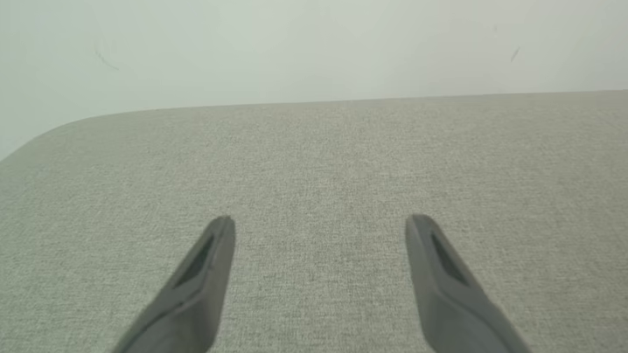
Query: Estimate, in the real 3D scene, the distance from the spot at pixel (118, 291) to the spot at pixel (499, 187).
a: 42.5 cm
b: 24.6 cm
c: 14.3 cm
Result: b
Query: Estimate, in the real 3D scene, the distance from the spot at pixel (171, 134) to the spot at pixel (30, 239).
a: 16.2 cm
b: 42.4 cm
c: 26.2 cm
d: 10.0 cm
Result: a
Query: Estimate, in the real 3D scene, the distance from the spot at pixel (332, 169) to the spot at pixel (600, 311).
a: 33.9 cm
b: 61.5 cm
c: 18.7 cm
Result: c
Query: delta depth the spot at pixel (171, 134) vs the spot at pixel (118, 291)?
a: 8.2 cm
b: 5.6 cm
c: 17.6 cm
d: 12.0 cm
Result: c
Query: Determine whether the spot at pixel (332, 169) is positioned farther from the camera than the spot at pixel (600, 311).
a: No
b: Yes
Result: b
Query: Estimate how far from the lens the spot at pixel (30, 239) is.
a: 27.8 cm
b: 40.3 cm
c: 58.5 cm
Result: a
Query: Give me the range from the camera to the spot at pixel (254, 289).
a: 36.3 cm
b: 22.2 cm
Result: b
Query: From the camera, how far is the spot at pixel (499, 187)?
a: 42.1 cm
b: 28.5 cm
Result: b
